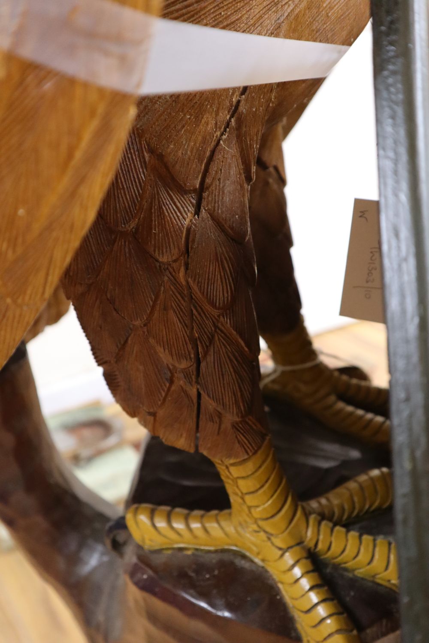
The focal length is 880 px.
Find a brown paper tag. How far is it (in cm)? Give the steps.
Location: (364, 265)
Edge pixels: (363, 318), (365, 200)
Size in pixels = √((365 − 363)² + (318 − 200)²) = 118 px
Actual size ≈ 8.5 cm
Depth = focal length × actual size ÷ size in pixels = 880 × 8.5 ÷ 118 = 63.4 cm
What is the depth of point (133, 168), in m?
0.569
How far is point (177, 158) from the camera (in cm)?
55.8
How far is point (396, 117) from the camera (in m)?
0.437
